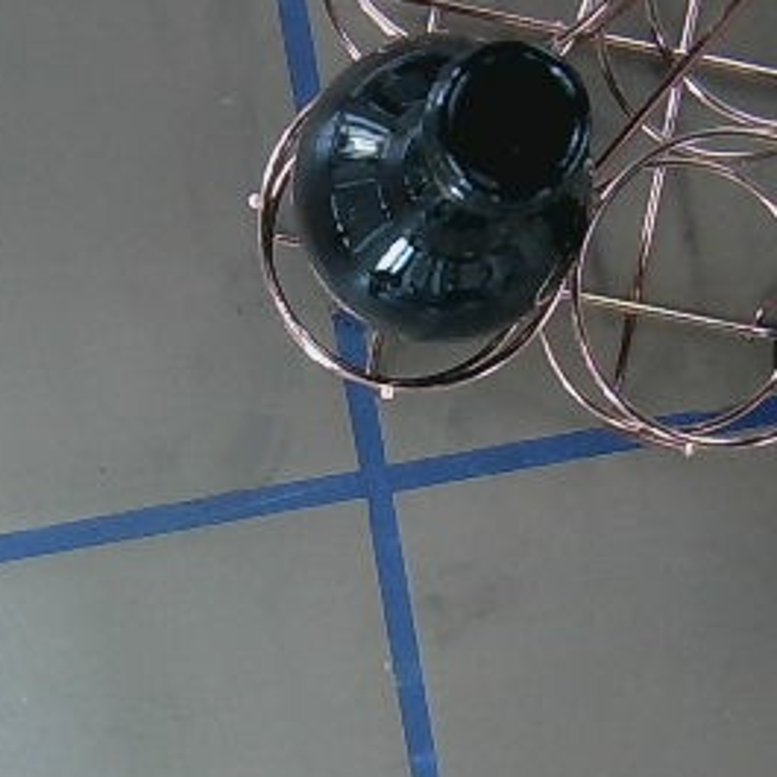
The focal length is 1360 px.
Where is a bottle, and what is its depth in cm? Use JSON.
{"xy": [444, 159], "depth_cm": 22.6}
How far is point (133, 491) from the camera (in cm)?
48.2
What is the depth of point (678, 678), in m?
0.50
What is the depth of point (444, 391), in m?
0.48
